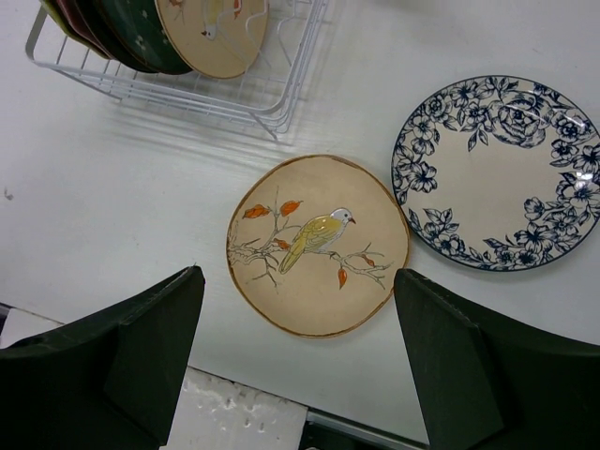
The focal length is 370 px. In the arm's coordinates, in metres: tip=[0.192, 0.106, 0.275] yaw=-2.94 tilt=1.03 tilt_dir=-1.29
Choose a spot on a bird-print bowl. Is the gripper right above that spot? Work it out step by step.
Bird-print bowl: at (317, 234)
Spot straight below the gripper: (333, 281)
Offset right in the picture ≈ -0.017 m
Offset up in the picture ≈ 0.052 m
Picture right, in the arm's axes = (cos(yaw), sin(yaw)) = (cos(-2.94), sin(-2.94)) = (-0.980, -0.200)
Picture up, in the arm's axes = (-sin(yaw), cos(yaw)) = (0.200, -0.980)
Move = offset right × picture right + offset up × picture up = -0.017 × (-0.980, -0.200) + 0.052 × (0.200, -0.980) = (0.027, -0.048) m
New position = tip + move = (0.192, 0.106) + (0.027, -0.048) = (0.219, 0.058) m
Length of the move = √(0.027² + (-0.048)²) = 0.055 m
Lined up (within 0.02 m)? 0.055 ≥ 0.02, so no
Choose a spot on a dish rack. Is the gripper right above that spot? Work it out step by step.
Dish rack: at (261, 97)
Spot straight below the gripper: (333, 281)
Offset right in the picture ≈ -0.088 m
Offset up in the picture ≈ 0.230 m
Picture right, in the arm's axes = (cos(yaw), sin(yaw)) = (cos(-2.94), sin(-2.94)) = (-0.980, -0.200)
Picture up, in the arm's axes = (-sin(yaw), cos(yaw)) = (0.200, -0.980)
Move = offset right × picture right + offset up × picture up = -0.088 × (-0.980, -0.200) + 0.230 × (0.200, -0.980) = (0.132, -0.208) m
New position = tip + move = (0.192, 0.106) + (0.132, -0.208) = (0.324, -0.102) m
Length of the move = √(0.132² + (-0.208)²) = 0.246 m
Lined up (within 0.02 m)? 0.246 ≥ 0.02, so no
